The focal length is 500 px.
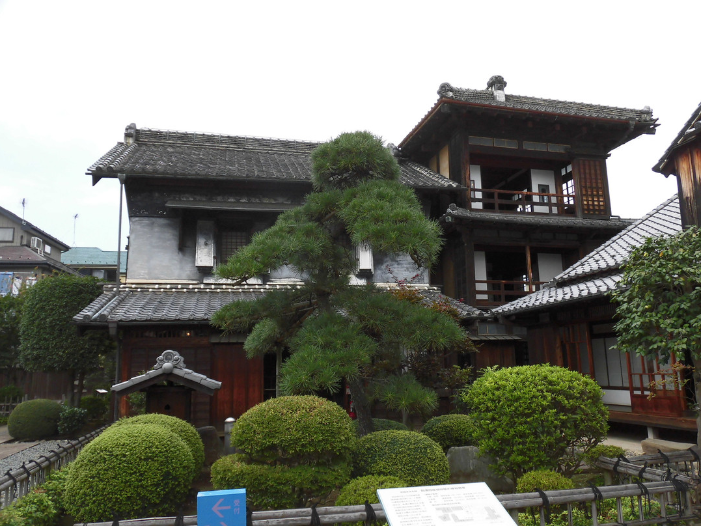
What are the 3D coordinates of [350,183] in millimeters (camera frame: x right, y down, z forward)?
(-1, -1346, 8406)

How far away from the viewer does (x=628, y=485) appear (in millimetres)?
5194

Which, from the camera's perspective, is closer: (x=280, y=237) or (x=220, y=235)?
(x=280, y=237)

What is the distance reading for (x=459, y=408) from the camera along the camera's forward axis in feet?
37.2

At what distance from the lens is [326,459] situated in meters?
6.25

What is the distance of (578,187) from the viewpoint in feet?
58.4

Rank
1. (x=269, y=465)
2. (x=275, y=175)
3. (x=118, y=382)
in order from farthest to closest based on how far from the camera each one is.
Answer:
(x=275, y=175), (x=118, y=382), (x=269, y=465)

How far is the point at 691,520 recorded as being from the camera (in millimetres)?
5519

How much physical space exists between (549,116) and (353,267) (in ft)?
39.6

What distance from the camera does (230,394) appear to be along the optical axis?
12545mm

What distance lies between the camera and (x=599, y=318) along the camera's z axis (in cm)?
1252

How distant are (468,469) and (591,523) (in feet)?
8.24

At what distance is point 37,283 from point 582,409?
15689mm

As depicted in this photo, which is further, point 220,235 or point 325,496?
point 220,235

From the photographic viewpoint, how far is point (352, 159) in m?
8.00

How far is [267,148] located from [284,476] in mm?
13911

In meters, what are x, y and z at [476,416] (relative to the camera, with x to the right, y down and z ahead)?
(1.76, 2.13, 6.94)

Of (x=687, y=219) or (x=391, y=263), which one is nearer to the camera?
(x=687, y=219)

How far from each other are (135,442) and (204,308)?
20.2ft

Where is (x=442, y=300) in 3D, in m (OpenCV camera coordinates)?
(2.39, 0.97, 12.99)

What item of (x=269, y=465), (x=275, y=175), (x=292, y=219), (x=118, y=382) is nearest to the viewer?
(x=269, y=465)

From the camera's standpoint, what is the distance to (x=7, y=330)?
19.6 meters

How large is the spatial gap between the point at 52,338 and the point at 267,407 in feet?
37.9
